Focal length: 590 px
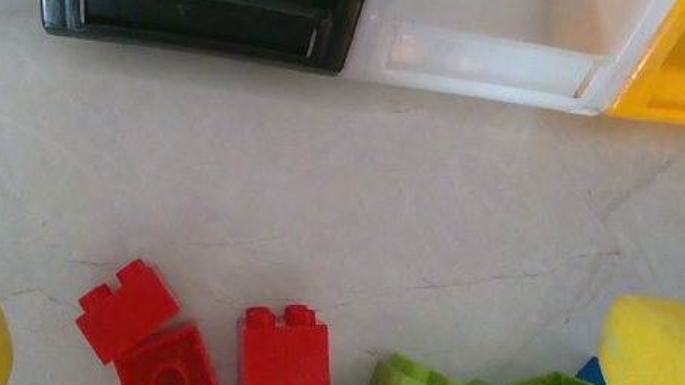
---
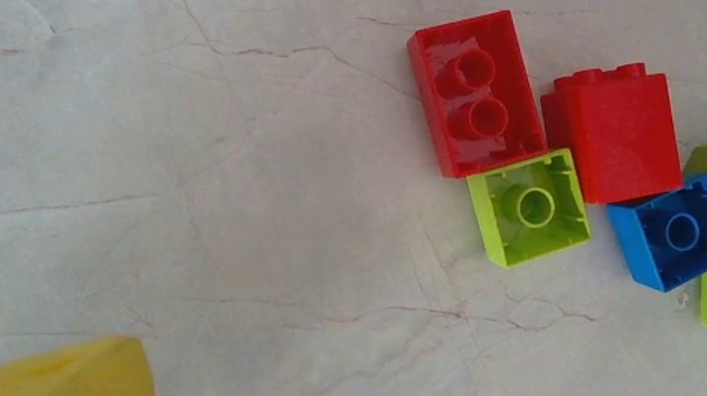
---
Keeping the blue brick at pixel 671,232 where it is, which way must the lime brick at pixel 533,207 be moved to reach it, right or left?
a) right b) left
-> a)
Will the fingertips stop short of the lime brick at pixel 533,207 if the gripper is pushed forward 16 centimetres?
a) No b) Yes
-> a)
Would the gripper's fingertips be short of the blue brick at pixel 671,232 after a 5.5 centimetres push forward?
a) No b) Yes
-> b)
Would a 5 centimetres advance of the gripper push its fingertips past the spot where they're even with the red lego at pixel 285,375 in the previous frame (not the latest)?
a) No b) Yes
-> a)
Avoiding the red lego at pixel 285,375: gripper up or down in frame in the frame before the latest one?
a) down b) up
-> b)
